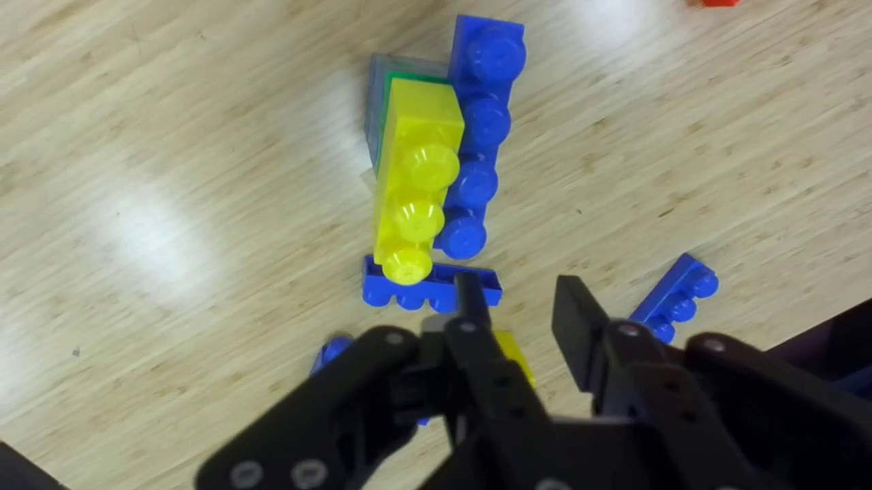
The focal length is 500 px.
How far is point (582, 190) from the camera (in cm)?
46.2
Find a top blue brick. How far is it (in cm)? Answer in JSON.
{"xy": [488, 52], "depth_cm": 23.5}
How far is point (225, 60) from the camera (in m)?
0.367
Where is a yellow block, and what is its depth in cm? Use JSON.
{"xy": [419, 167], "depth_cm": 22.5}
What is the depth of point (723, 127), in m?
0.458
